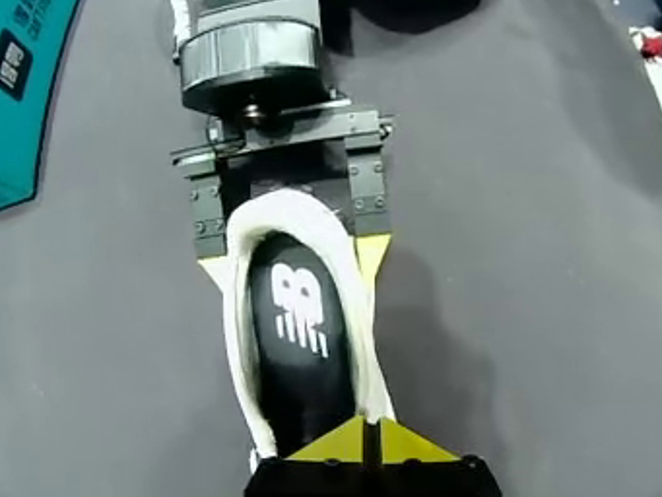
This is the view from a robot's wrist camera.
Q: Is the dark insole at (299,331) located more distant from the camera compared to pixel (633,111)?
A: No.
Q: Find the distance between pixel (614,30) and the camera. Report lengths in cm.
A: 32.5cm.
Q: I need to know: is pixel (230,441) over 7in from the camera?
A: Yes.
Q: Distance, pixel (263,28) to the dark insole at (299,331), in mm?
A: 169mm.
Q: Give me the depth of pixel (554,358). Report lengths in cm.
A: 27.3cm.
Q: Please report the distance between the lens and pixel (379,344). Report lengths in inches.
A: 11.1in.
